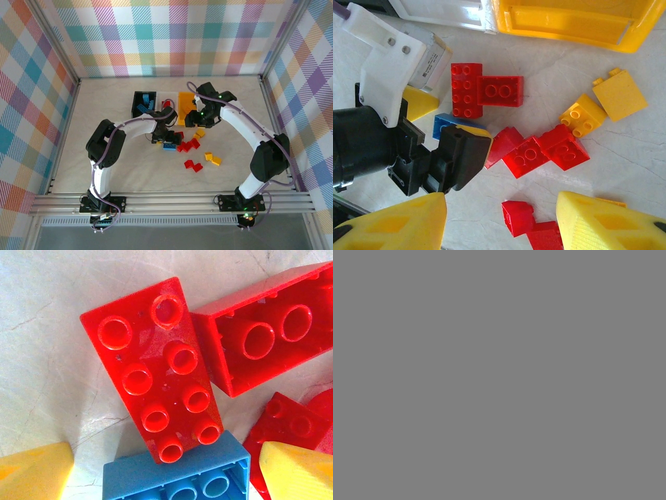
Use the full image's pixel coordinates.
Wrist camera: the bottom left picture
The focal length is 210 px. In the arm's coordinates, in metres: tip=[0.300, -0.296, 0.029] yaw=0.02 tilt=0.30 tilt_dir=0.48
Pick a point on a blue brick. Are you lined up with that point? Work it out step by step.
Blue brick: at (177, 474)
Going straight down, the gripper lands at: (165, 453)
Gap right in the picture ≈ 0.002 m
Gap up in the picture ≈ -0.002 m
Picture right, in the arm's axes = (cos(yaw), sin(yaw)) = (cos(0.02), sin(0.02)) = (1.000, 0.020)
Picture up, in the arm's axes = (-sin(yaw), cos(yaw)) = (-0.020, 1.000)
Move = gap right * picture right + gap up * picture up = 0.002 * (1.000, 0.020) + (-0.002) * (-0.020, 1.000) = (0.002, -0.002) m
Target = tip + move = (0.300, -0.296) + (0.002, -0.002) = (0.302, -0.298) m
Length of the move = sqrt(0.002^2 + (-0.002)^2) = 0.003 m
Lined up (within 0.02 m)? 0.003 < 0.02, so yes
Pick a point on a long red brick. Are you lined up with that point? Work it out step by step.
Long red brick: at (156, 375)
Going straight down, the gripper lands at: (165, 453)
Gap right in the picture ≈ -0.006 m
Gap up in the picture ≈ 0.042 m
Picture right, in the arm's axes = (cos(yaw), sin(yaw)) = (cos(0.02), sin(0.02)) = (1.000, 0.020)
Picture up, in the arm's axes = (-sin(yaw), cos(yaw)) = (-0.020, 1.000)
Move = gap right * picture right + gap up * picture up = -0.006 * (1.000, 0.020) + 0.042 * (-0.020, 1.000) = (-0.007, 0.042) m
Target = tip + move = (0.300, -0.296) + (-0.007, 0.042) = (0.293, -0.254) m
Length of the move = sqrt((-0.007)^2 + 0.042^2) = 0.043 m
Lined up (within 0.02 m)? 0.043 >= 0.02, so no
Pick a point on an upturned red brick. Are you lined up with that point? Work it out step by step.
Upturned red brick: at (270, 339)
Going straight down, the gripper lands at: (165, 453)
Gap right in the picture ≈ 0.035 m
Gap up in the picture ≈ 0.052 m
Picture right, in the arm's axes = (cos(yaw), sin(yaw)) = (cos(0.02), sin(0.02)) = (1.000, 0.020)
Picture up, in the arm's axes = (-sin(yaw), cos(yaw)) = (-0.020, 1.000)
Move = gap right * picture right + gap up * picture up = 0.035 * (1.000, 0.020) + 0.052 * (-0.020, 1.000) = (0.034, 0.053) m
Target = tip + move = (0.300, -0.296) + (0.034, 0.053) = (0.334, -0.243) m
Length of the move = sqrt(0.034^2 + 0.053^2) = 0.063 m
Lined up (within 0.02 m)? 0.063 >= 0.02, so no
